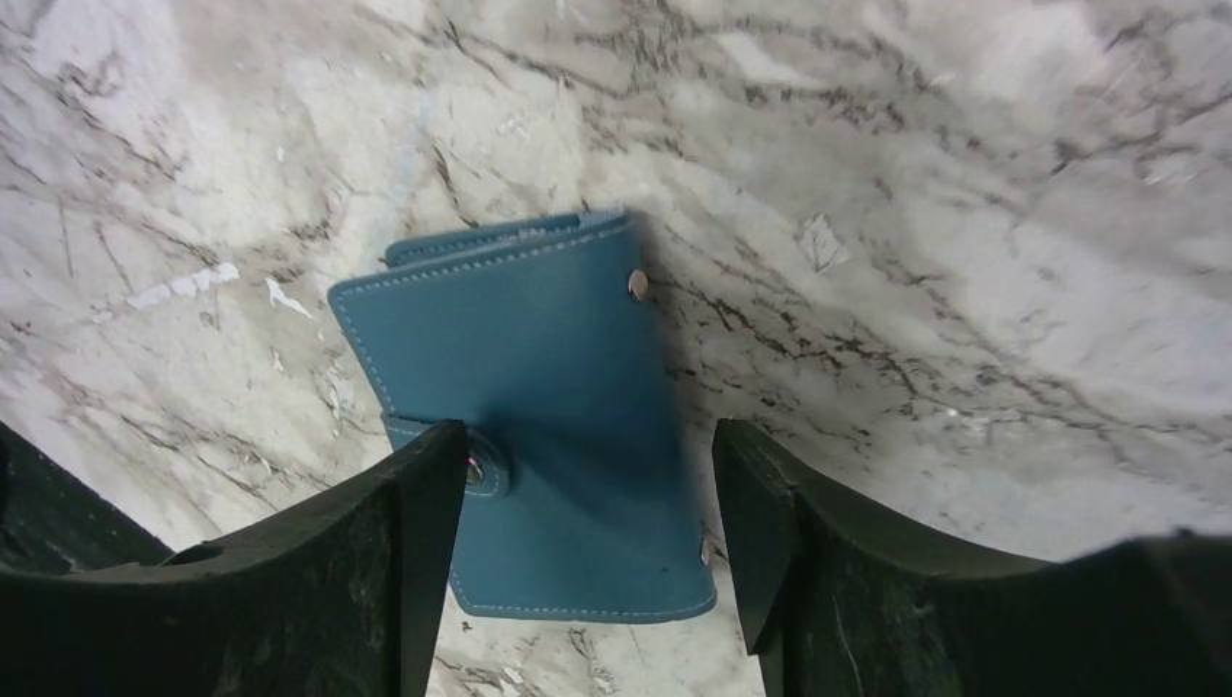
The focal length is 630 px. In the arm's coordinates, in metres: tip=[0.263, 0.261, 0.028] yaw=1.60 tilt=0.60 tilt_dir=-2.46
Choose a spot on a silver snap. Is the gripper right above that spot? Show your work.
Silver snap: at (639, 283)
Spot straight below the gripper: (591, 430)
Error right in the picture ≈ 0.011 m
Error up in the picture ≈ 0.037 m
Picture right, in the arm's axes = (cos(yaw), sin(yaw)) = (cos(1.60), sin(1.60)) = (-0.029, 1.000)
Picture up, in the arm's axes = (-sin(yaw), cos(yaw)) = (-1.000, -0.029)
Move = error right · picture right + error up · picture up = 0.011 · (-0.029, 1.000) + 0.037 · (-1.000, -0.029) = (-0.037, 0.010) m
New position = tip + move = (0.263, 0.261) + (-0.037, 0.010) = (0.226, 0.271) m
Length of the move = √((-0.037)² + 0.010²) = 0.038 m
Lined up (within 0.02 m)? 0.038 ≥ 0.02, so no
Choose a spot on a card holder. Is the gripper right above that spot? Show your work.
Card holder: at (501, 333)
Spot straight below the gripper: (591, 430)
Error right in the picture ≈ -0.018 m
Error up in the picture ≈ 0.025 m
Picture right, in the arm's axes = (cos(yaw), sin(yaw)) = (cos(1.60), sin(1.60)) = (-0.029, 1.000)
Picture up, in the arm's axes = (-sin(yaw), cos(yaw)) = (-1.000, -0.029)
Move = error right · picture right + error up · picture up = -0.018 · (-0.029, 1.000) + 0.025 · (-1.000, -0.029) = (-0.024, -0.019) m
New position = tip + move = (0.263, 0.261) + (-0.024, -0.019) = (0.239, 0.242) m
Length of the move = √((-0.024)² + (-0.019)²) = 0.031 m
Lined up (within 0.02 m)? 0.031 ≥ 0.02, so no
